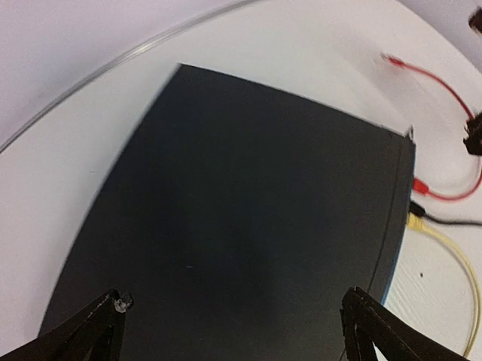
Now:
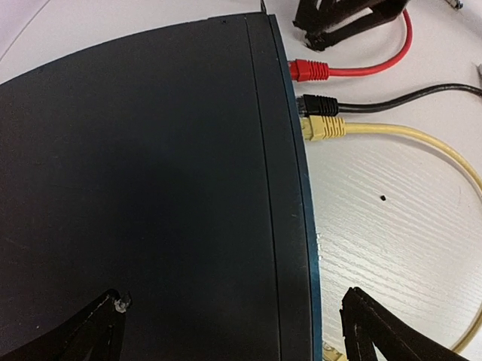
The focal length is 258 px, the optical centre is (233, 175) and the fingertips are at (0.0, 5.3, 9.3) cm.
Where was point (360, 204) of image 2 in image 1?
[409, 273]
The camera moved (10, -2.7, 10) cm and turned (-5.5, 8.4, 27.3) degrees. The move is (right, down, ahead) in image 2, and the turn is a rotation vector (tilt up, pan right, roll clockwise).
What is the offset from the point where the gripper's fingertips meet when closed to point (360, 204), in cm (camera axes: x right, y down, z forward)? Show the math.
Match in image 1: (409, 273)
Lens distortion: large, but it mostly cancels out here
Without the rotation = (409, 273) rotated by (5.5, -8.4, -27.3) degrees = (374, 166)
Disparity in y = 166 - 204 = -38 px
Pixels from centre = 166 - 175 = -9 px
Depth = (focal length × move down - pixels from centre × move ahead) / disparity = (258 × (-2.7) - (-9) × 10) / (-38) = (-696.6 - (-90)) / (-38) = -606.6 / (-38) = 16.0 cm
Right of the camera ≈ 8.6 cm
Down from the camera ≈ 1.9 cm
From the fingertips = (right, down, depth) - fingertips = (8.6, 1.9, 16.0) - (0.0, 5.3, 9.3) = (8.6, -3.4, 6.7) cm
Is that point where the fingertips would close? no
